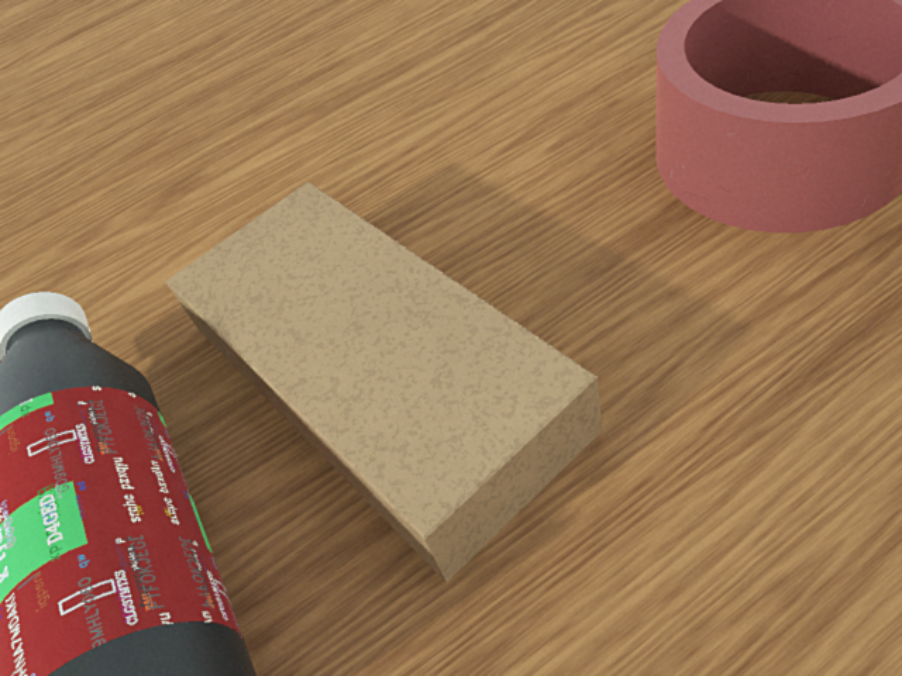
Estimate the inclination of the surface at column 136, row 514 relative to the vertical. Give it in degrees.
around 46 degrees
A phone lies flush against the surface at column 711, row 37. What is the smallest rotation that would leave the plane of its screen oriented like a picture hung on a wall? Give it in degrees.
around 0 degrees
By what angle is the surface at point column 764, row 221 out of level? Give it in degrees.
around 90 degrees
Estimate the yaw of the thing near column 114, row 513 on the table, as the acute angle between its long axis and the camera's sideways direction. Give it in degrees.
around 61 degrees
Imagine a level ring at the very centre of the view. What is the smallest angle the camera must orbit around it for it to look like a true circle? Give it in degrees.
around 41 degrees
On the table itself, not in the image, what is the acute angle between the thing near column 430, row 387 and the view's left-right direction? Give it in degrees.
around 48 degrees
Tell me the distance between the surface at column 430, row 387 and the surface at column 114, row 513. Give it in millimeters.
around 91 mm
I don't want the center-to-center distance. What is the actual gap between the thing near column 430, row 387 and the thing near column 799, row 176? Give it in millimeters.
around 97 mm
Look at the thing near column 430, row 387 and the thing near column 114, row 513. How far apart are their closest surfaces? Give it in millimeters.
around 27 mm
